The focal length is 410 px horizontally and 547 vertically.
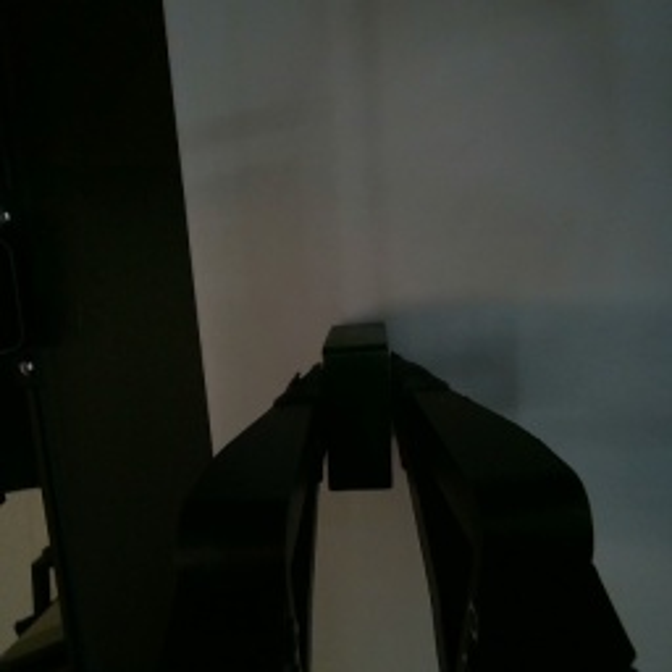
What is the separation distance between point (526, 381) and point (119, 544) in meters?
0.196

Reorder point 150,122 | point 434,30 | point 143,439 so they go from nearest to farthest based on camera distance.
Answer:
point 434,30 → point 150,122 → point 143,439

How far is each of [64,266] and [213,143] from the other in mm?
85

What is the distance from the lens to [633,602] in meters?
0.152

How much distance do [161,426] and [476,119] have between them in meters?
0.160

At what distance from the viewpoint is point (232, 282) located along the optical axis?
167 millimetres

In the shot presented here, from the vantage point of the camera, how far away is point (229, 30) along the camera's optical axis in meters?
0.152

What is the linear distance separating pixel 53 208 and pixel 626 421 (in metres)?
0.239

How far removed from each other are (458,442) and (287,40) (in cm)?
12.2

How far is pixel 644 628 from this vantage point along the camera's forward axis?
0.501 feet

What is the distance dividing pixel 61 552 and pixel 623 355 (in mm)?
264

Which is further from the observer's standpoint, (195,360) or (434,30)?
(195,360)

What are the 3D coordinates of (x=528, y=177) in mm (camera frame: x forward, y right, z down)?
(137, 64, -40)

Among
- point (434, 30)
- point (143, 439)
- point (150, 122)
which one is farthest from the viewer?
point (143, 439)

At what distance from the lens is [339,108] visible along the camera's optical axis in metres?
0.147

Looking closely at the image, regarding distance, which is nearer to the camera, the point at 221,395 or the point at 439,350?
the point at 439,350

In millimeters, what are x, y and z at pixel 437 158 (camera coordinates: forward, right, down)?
(143, 34, -47)

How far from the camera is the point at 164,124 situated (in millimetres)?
162

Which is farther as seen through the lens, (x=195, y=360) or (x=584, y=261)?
(x=195, y=360)

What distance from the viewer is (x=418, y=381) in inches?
4.74

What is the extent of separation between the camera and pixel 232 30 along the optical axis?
152 millimetres

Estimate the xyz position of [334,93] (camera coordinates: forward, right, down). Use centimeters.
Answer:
(14.7, -0.1, -6.6)

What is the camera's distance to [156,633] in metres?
0.206
